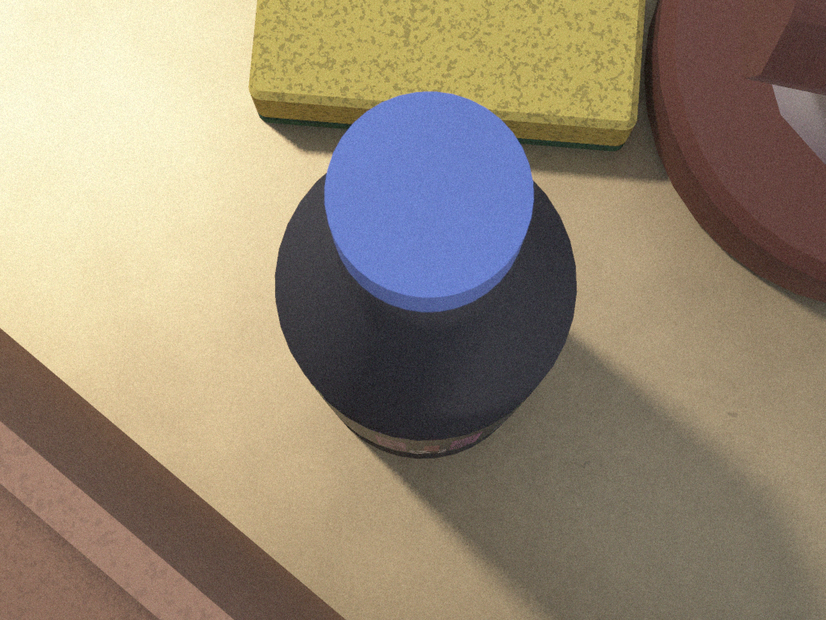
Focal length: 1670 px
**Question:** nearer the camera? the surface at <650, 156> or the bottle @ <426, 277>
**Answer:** the bottle @ <426, 277>

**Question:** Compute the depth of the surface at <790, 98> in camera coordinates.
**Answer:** 42.8 cm

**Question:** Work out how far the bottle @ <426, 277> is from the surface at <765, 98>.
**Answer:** 22.9 cm

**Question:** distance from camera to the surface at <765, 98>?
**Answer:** 44.1 cm

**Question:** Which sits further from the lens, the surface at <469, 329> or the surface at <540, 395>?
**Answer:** the surface at <540, 395>

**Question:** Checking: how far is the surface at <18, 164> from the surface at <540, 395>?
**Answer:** 16.1 cm

